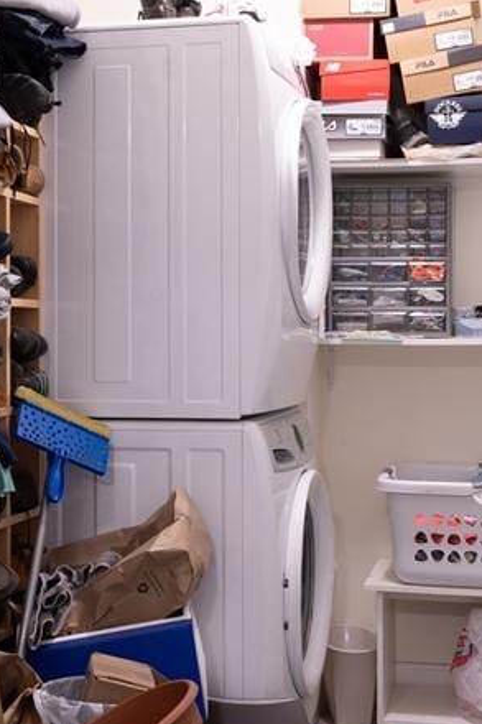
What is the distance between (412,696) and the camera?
376 centimetres

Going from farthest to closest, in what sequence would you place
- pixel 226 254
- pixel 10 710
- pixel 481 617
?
pixel 481 617, pixel 226 254, pixel 10 710

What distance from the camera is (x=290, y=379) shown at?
10.4 ft

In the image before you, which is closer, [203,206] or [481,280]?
[203,206]

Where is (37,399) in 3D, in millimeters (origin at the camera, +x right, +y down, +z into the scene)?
(-471, 85, 2721)

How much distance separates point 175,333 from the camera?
2.94 m

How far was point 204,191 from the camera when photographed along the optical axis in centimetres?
290

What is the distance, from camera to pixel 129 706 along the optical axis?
2241 mm

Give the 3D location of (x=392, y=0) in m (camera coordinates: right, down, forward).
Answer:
(0.49, -1.18, 3.74)

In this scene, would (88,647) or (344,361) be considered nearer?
(88,647)

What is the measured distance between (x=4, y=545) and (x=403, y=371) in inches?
64.5

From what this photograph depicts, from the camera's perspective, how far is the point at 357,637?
388cm

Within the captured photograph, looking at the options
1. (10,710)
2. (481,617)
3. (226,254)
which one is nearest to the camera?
(10,710)

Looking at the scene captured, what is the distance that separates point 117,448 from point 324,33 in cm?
158

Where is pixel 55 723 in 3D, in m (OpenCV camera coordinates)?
(-0.36, 0.70, 2.31)

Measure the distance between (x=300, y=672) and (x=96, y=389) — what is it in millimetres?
878

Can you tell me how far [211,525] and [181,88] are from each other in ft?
3.61

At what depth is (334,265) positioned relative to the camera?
381 centimetres

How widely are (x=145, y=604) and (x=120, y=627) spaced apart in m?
0.08

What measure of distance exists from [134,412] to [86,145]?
2.28ft

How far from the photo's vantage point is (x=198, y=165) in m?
2.91

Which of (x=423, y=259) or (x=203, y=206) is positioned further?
(x=423, y=259)

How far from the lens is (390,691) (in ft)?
12.3
